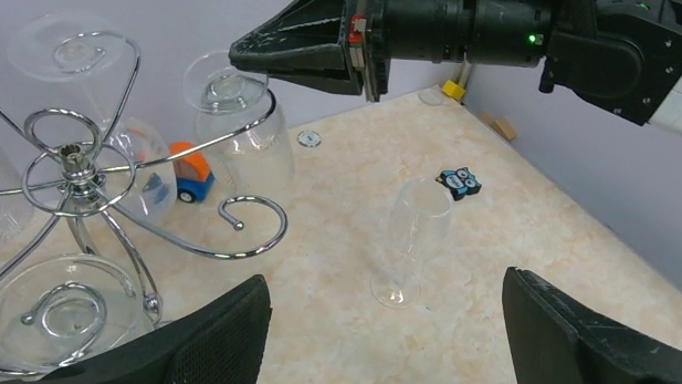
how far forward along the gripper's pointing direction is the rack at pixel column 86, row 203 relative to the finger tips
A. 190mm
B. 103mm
B
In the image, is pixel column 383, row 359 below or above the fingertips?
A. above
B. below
B
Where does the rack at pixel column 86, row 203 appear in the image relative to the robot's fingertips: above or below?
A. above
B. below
A
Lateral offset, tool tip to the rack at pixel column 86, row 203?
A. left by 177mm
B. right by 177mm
A
